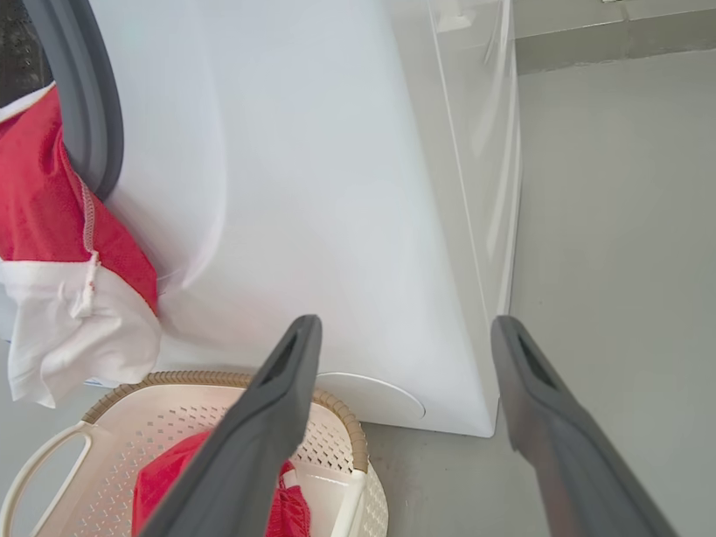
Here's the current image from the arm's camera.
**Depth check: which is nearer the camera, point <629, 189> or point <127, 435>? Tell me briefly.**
Point <127, 435>, it seems.

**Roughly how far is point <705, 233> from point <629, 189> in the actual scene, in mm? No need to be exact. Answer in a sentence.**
That's roughly 120 millimetres.

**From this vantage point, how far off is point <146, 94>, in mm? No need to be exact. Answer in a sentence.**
That's 222 millimetres.

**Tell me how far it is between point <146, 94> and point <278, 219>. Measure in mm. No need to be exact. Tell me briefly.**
~92 millimetres

